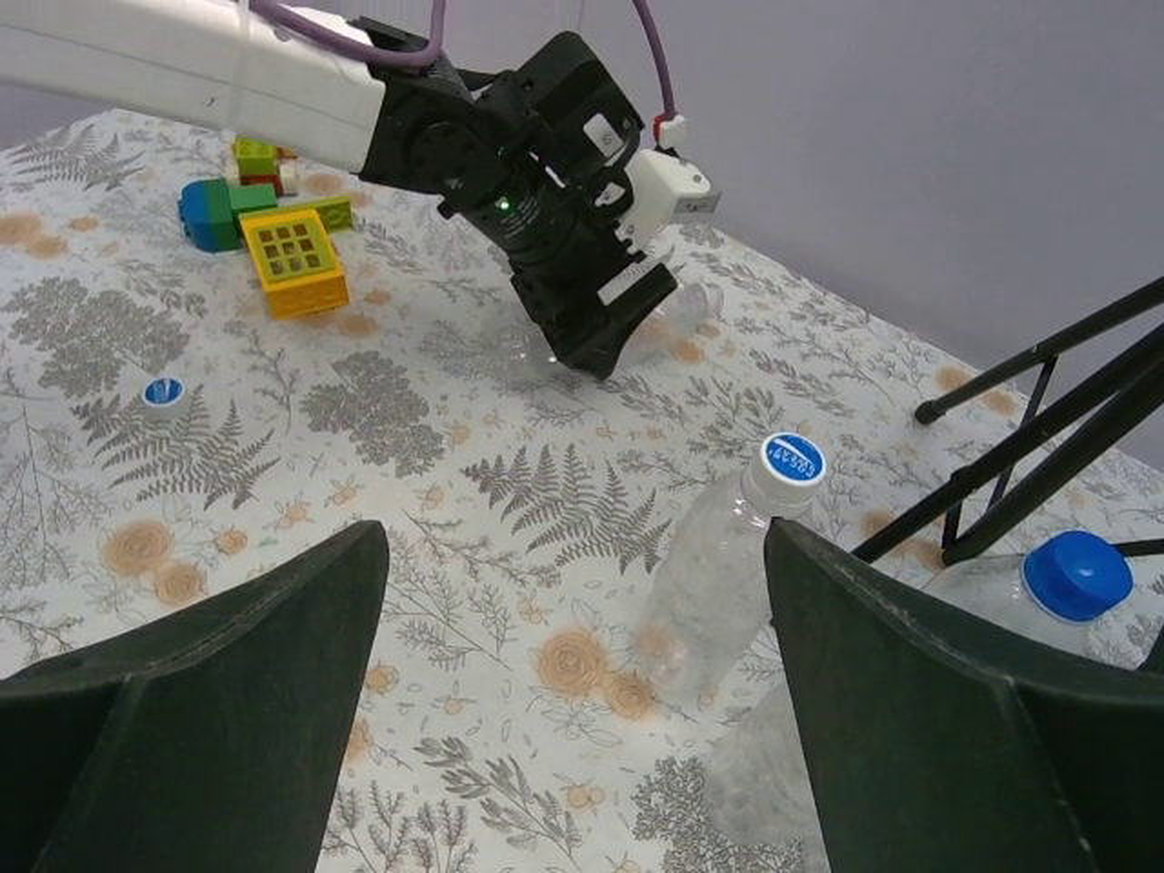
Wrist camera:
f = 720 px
In image terms, which way, right or left, should the gripper shift to go from the bottle seen at x=704, y=613 over to the cap seen at x=1077, y=573?
A: left B: right
B: right

Suppose the photo fades out column by column, beginning on the left. Is the cap seen at x=1077, y=573 gone before the middle of the picture?
A: yes B: no
B: no

